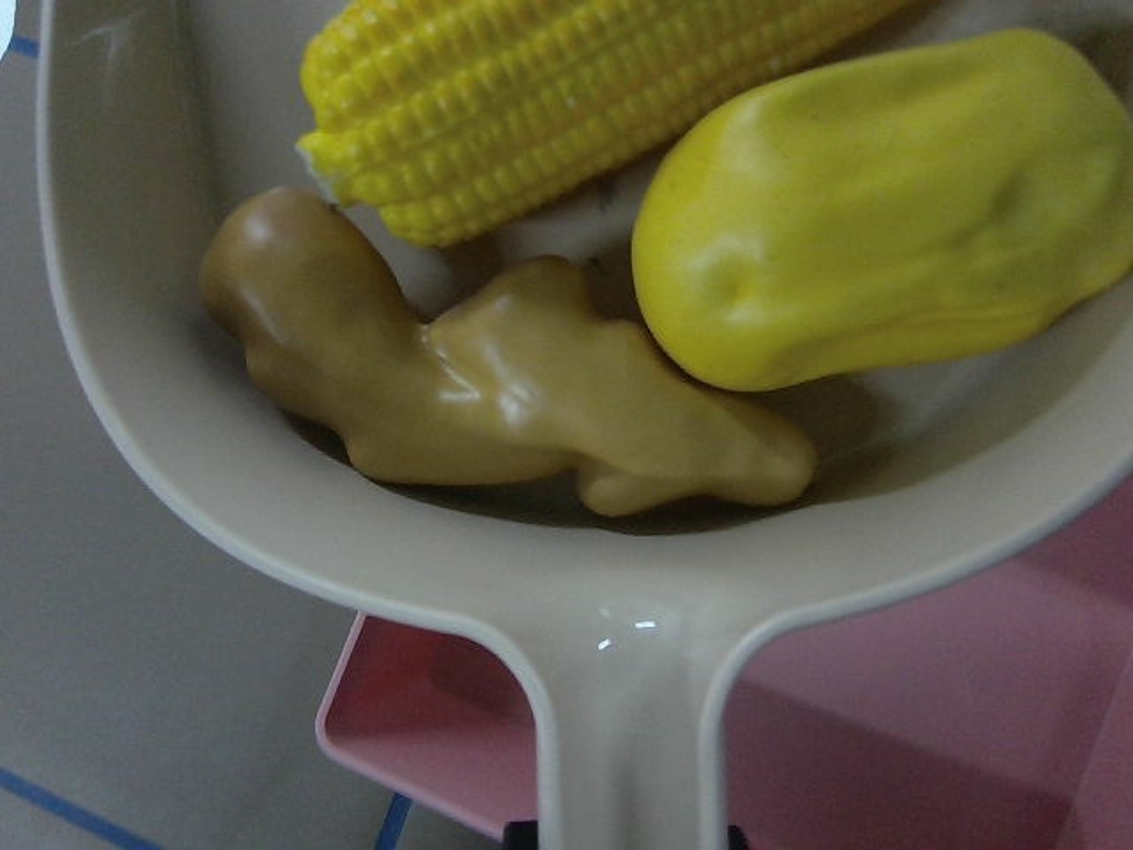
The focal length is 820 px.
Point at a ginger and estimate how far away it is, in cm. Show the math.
Location: (521, 385)
Endpoints: (204, 300), (816, 459)
Span in pixels = sqrt((816 - 204)**2 + (459 - 300)**2) = 632 px
Real span ~ 12.9 cm
Depth = focal length * real span / span in pixels = 820 * 12.9 / 632 = 16.7 cm
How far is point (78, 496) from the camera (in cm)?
46.3
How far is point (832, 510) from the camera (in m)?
0.154
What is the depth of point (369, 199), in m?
0.159
